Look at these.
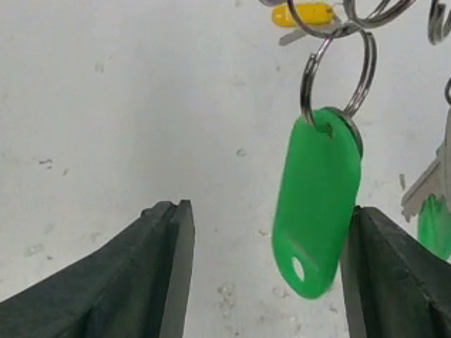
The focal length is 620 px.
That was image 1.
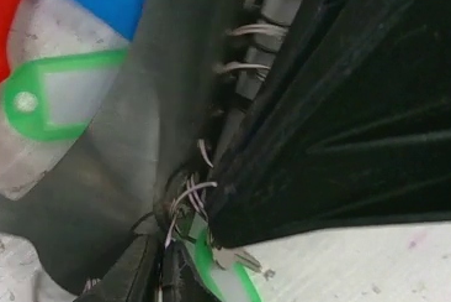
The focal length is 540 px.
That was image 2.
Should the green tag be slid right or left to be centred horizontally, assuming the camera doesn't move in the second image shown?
right
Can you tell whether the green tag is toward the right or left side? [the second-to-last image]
right
